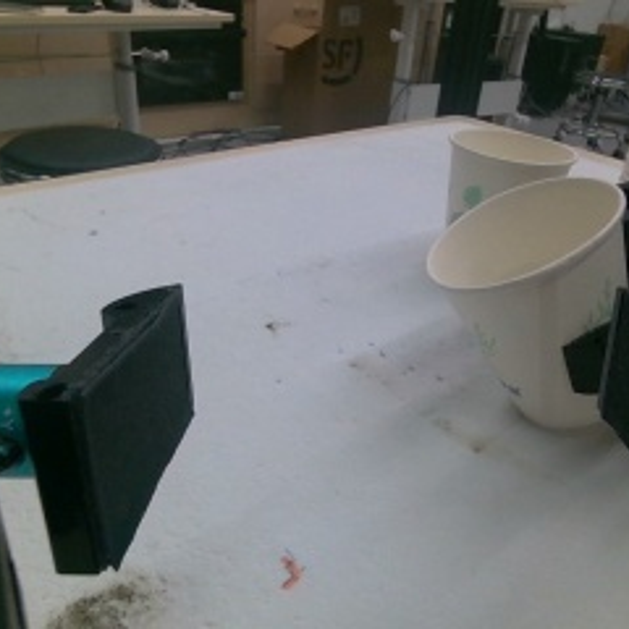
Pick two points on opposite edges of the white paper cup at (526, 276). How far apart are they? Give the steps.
Actual size: about 10.0 cm
Edges: (526, 187), (526, 415)
Apparent size = 415 - 187 = 228 px
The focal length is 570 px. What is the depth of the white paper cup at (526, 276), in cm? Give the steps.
Distance from the camera = focal length * actual size / apparent size = 570 * 10.0 / 228 = 25.0 cm
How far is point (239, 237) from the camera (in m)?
0.379
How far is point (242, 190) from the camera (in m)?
0.453
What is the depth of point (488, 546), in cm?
19.2
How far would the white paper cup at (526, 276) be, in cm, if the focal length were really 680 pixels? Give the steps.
Distance from the camera = focal length * actual size / apparent size = 680 * 10.0 / 228 = 29.8 cm
